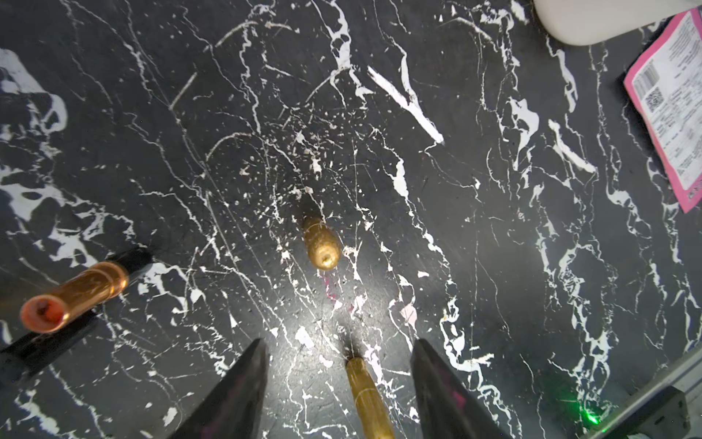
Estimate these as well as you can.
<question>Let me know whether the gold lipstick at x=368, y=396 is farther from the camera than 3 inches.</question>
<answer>Yes.</answer>
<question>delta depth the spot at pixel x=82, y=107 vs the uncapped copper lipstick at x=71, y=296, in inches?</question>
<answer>Looks like 1.5 inches.</answer>
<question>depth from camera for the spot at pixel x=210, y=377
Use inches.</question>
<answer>Maybe 7.4 inches.</answer>
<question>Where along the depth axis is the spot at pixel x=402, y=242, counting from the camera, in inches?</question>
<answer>The camera is 8.1 inches from the spot at pixel x=402, y=242.</answer>
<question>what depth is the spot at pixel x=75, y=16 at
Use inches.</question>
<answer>Close to 5.6 inches.</answer>
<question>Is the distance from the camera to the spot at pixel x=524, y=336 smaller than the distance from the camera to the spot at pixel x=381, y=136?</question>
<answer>No.</answer>
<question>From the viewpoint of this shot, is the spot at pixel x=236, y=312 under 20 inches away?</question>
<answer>Yes.</answer>
